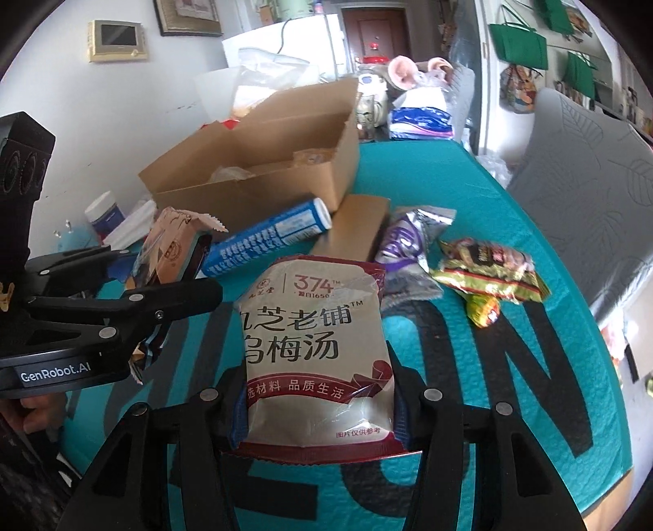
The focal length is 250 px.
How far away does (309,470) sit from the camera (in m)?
0.121

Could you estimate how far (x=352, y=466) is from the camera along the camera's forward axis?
119 millimetres

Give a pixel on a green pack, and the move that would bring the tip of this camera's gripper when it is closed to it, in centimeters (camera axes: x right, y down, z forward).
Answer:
[489,273], offset (11.8, -4.0, 1.9)

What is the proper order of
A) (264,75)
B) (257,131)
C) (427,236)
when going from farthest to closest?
1. (264,75)
2. (257,131)
3. (427,236)

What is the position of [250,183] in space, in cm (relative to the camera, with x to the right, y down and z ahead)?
(-6.6, -8.9, 21.5)

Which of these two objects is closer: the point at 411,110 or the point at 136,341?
the point at 136,341

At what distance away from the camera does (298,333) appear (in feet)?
0.328

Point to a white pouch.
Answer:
(314, 347)

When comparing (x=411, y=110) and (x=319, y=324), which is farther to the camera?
(x=411, y=110)

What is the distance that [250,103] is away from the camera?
1.700 ft

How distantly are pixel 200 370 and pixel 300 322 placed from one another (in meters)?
0.132

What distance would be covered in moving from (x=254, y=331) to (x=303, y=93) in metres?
0.551

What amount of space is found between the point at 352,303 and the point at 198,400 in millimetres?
74

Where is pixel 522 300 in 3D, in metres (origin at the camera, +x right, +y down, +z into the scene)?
(0.146, 0.015, 0.139)

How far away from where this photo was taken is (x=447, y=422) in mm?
60

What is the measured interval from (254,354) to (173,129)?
873 millimetres

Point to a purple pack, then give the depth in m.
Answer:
(402, 239), 0.181 m

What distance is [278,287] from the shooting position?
0.121 m

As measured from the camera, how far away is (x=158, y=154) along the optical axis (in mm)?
573

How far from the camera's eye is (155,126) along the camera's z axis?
0.534 metres
